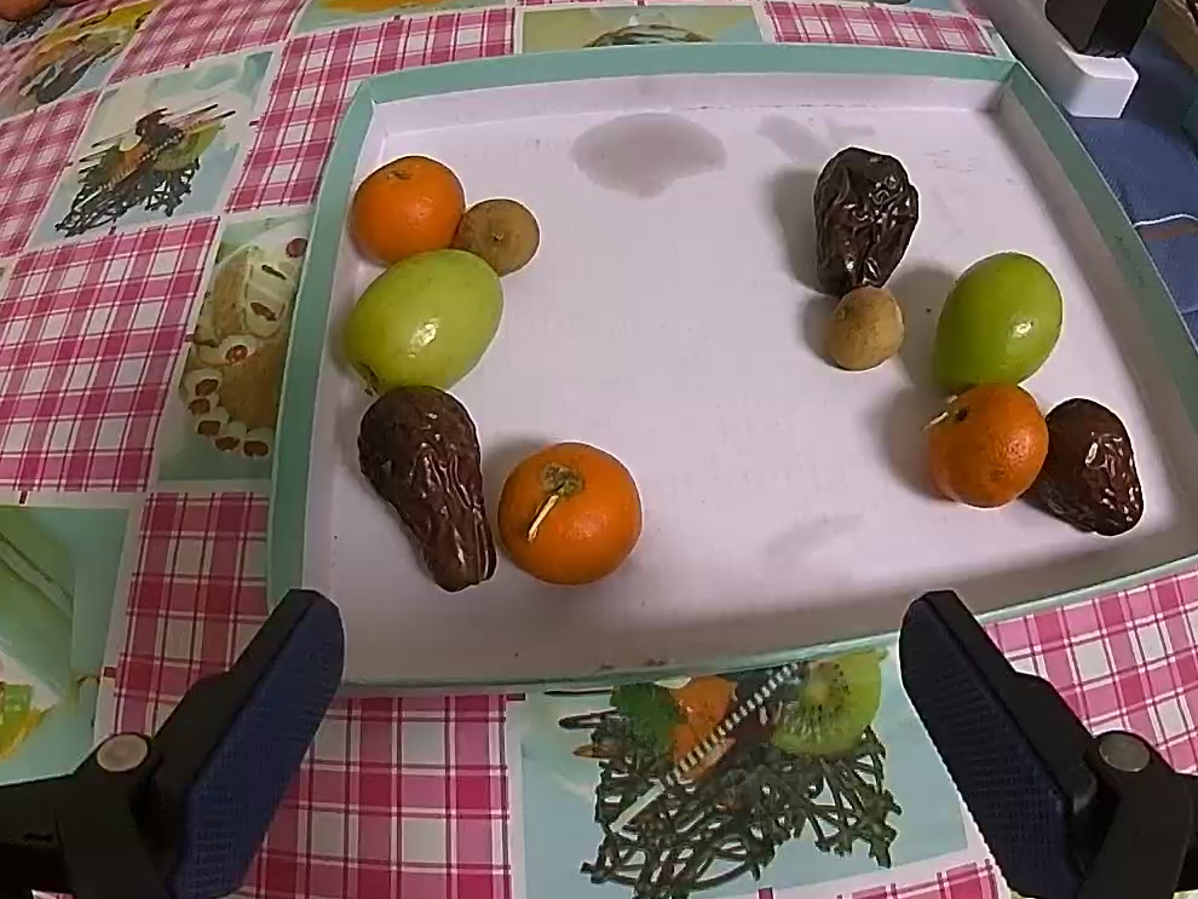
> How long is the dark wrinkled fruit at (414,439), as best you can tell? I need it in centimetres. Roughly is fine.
5 cm
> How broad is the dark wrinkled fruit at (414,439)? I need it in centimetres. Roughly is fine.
3 cm
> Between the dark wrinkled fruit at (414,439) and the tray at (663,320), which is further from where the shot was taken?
the tray
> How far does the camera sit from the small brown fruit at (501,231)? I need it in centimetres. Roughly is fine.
23 cm
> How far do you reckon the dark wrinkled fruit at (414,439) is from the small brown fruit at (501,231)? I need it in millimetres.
79 mm
